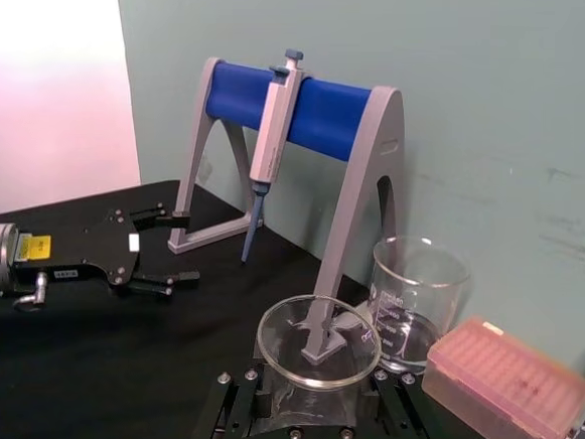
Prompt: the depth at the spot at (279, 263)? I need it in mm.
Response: It's 583 millimeters away.

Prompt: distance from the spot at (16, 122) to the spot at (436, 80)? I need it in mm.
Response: My estimate is 900 millimeters.

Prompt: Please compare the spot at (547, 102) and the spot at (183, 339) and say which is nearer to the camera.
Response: The spot at (547, 102) is in front.

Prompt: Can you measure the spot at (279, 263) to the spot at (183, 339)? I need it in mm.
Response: Just about 195 millimeters.

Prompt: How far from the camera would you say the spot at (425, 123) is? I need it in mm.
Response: The depth is 419 millimeters.

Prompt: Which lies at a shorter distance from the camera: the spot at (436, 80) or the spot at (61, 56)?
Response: the spot at (436, 80)

